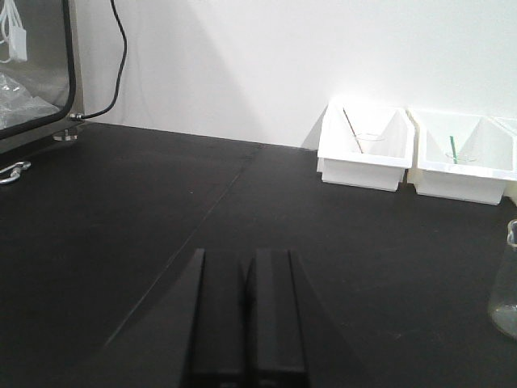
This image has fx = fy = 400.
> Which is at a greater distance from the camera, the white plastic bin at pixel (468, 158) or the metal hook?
The white plastic bin
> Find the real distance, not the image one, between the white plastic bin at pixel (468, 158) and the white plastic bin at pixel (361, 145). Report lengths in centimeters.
22.9 centimetres
